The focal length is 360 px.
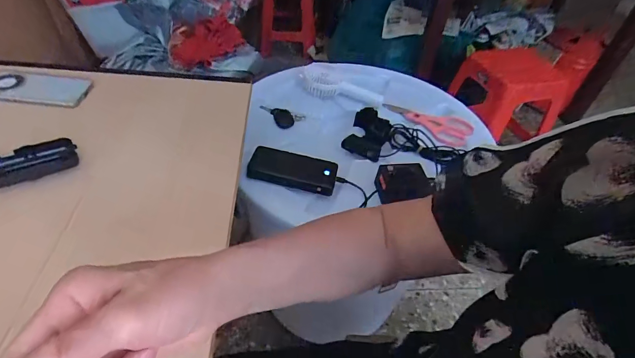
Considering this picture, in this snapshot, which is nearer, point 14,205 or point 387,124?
point 14,205

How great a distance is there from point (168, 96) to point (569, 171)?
670 mm

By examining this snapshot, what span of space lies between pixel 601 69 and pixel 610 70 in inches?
1.95

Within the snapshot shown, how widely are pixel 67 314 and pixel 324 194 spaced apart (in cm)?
46.0

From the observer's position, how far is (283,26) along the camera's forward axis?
2.256 m

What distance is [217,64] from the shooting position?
1160mm

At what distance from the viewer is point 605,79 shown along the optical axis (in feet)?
6.082

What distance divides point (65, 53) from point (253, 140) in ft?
2.993

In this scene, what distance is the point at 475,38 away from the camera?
2.041 m

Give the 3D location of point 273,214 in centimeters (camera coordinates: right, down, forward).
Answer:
(-7.3, 5.9, 58.9)

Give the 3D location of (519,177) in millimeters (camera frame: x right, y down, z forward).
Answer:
(150, -1, 277)

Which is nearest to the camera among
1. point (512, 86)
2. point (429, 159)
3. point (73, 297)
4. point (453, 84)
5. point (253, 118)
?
point (73, 297)

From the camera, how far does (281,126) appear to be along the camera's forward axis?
766 millimetres

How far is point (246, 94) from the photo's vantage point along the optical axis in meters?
0.699

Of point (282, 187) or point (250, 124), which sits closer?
point (282, 187)

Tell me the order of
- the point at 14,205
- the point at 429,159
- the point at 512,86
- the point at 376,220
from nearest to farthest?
the point at 376,220, the point at 14,205, the point at 429,159, the point at 512,86

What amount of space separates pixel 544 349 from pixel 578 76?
202.5 centimetres

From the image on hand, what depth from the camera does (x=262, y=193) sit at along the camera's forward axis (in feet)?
2.004

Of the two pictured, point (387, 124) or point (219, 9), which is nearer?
point (387, 124)

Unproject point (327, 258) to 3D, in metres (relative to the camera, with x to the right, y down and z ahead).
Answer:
(0.009, 0.072, 0.330)

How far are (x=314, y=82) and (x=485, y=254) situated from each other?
631 millimetres

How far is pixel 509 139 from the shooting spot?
2.043 metres

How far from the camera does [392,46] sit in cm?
192.6
